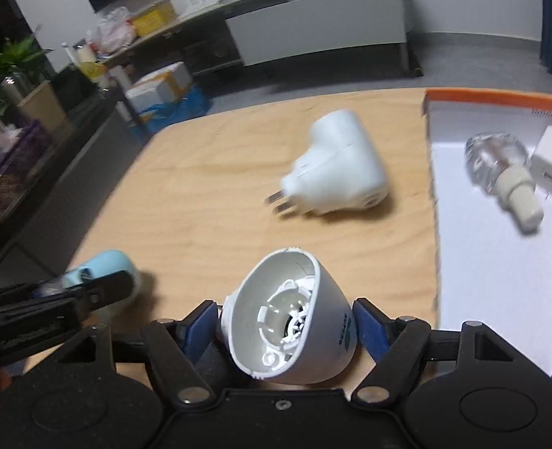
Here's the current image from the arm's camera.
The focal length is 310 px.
How far is the surface at (68, 117) from me, looking through this camera (cm)? Answer in a sentence.
The depth is 54.3 cm.
Depth estimate for the surface at (215, 117), please. Report lengths in cm. Answer in a sentence.
It's about 37.5 cm away.
Along the viewing direction, how far away is the surface at (460, 57) (cm)? Tell me briefly.
Somewhere near 104.2 cm.
camera to the surface at (426, 21) distance pls
Report lengths in cm. Tell me briefly.
About 110.8 cm.
